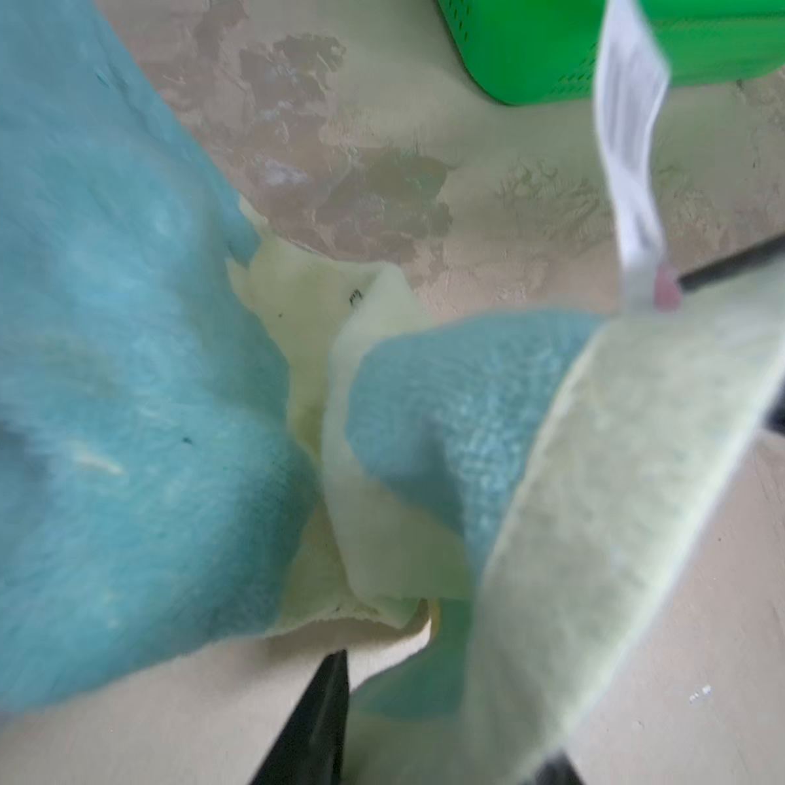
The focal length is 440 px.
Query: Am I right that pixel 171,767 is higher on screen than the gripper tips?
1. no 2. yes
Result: 1. no
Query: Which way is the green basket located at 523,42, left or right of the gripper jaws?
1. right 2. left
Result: 1. right
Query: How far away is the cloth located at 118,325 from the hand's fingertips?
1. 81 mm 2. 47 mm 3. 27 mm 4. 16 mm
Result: 1. 81 mm
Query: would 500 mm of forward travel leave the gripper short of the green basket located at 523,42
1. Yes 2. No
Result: 2. No
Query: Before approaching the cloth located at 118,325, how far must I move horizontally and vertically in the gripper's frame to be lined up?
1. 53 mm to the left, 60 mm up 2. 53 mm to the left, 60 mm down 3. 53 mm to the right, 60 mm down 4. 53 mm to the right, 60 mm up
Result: 1. 53 mm to the left, 60 mm up
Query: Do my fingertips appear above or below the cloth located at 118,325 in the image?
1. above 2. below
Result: 2. below
